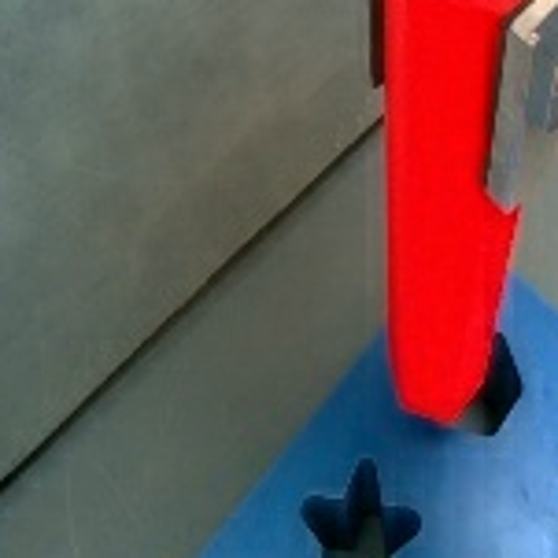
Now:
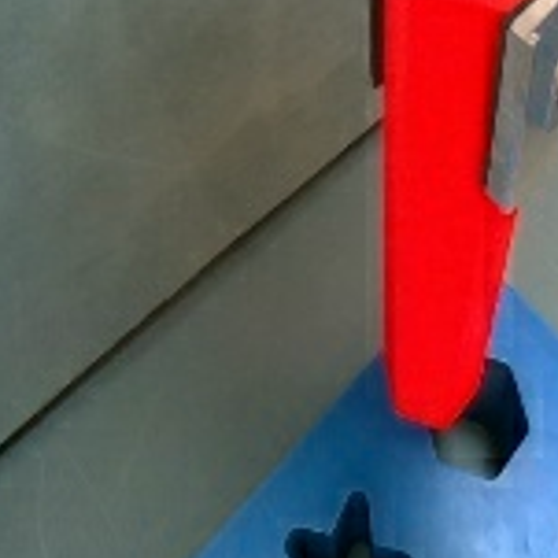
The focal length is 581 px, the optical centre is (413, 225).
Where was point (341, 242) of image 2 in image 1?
[341, 241]
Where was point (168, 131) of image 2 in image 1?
[173, 150]
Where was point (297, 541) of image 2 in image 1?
[311, 506]
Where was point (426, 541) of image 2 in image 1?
[432, 497]
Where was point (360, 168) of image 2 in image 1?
[355, 171]
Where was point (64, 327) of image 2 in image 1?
[84, 340]
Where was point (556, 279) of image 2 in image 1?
[546, 257]
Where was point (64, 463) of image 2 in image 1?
[90, 468]
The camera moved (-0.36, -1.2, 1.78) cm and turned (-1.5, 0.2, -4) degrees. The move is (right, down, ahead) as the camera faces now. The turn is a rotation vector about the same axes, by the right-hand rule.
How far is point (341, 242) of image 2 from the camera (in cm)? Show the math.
In image 1: (341, 241)
Lens distortion: small
With the camera's turn undone = (341, 241) rotated by (1.5, -0.2, 4) degrees = (339, 221)
Disparity in y = 221 - 242 = -21 px
Pixels from centre = 221 - 225 = -4 px
Depth = (focal length * move down - pixels from centre * move ahead) / disparity = (581 * (-1.2) - (-4) * 1.78) / (-21) = (-697.2 - (-7.12)) / (-21) = -690.08 / (-21) = 32.9 cm
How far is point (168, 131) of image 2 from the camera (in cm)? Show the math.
In image 1: (173, 150)
Lens distortion: small, but non-square pixels can throw off triangulation
Estimated depth: about 30.3 cm
